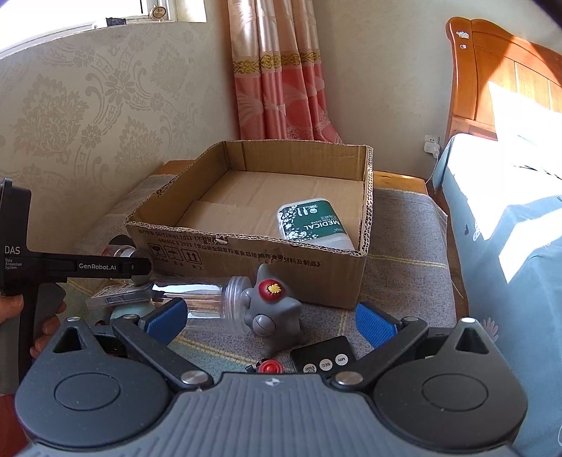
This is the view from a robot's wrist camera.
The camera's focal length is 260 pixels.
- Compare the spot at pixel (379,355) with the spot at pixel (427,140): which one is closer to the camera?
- The spot at pixel (379,355) is nearer.
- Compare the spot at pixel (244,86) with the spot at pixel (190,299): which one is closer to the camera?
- The spot at pixel (190,299) is nearer.
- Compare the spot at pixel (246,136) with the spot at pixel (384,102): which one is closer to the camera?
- The spot at pixel (246,136) is nearer.
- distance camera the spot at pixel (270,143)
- Approximately 41.8 cm.
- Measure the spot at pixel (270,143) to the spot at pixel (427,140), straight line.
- That's roughly 124.8 cm.
